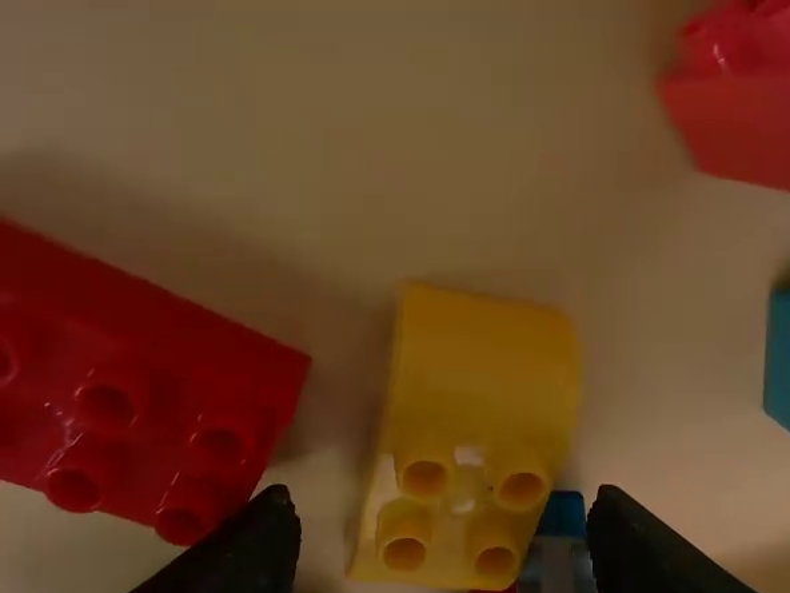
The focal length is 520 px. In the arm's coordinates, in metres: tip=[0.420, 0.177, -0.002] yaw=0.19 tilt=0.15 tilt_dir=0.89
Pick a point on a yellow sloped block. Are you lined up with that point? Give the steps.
Yellow sloped block: pixel (487, 381)
Where the gripper would land: (441, 514)
Error right in the image: about 0.007 m
Error up in the image: about 0.028 m
Image right, in the arm's axes = (cos(yaw), sin(yaw)) = (cos(0.19), sin(0.19)) = (0.982, 0.189)
Image up, in the arm's axes = (-sin(yaw), cos(yaw)) = (-0.189, 0.982)
Move = error right * image right + error up * image up = 0.007 * (0.982, 0.189) + 0.028 * (-0.189, 0.982) = (0.002, 0.029) m
New position = tip + move = (0.420, 0.177) + (0.002, 0.029) = (0.422, 0.206) m
Distance to move = sqrt(0.002^2 + 0.029^2) = 0.029 m
Lined up (within 0.02 m)? 0.029 >= 0.02, so no
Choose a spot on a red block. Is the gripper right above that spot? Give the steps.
Red block: pixel (132, 400)
Where the gripper would land: (441, 514)
Error right in the image: about -0.046 m
Error up in the image: about 0.030 m
Image right, in the arm's axes = (cos(yaw), sin(yaw)) = (cos(0.19), sin(0.19)) = (0.982, 0.189)
Image up, in the arm's axes = (-sin(yaw), cos(yaw)) = (-0.189, 0.982)
Move = error right * image right + error up * image up = -0.046 * (0.982, 0.189) + 0.030 * (-0.189, 0.982) = (-0.051, 0.021) m
New position = tip + move = (0.420, 0.177) + (-0.051, 0.021) = (0.369, 0.198) m
Distance to move = sqrt((-0.051)^2 + 0.021^2) = 0.055 m
Lined up (within 0.02 m)? 0.055 >= 0.02, so no
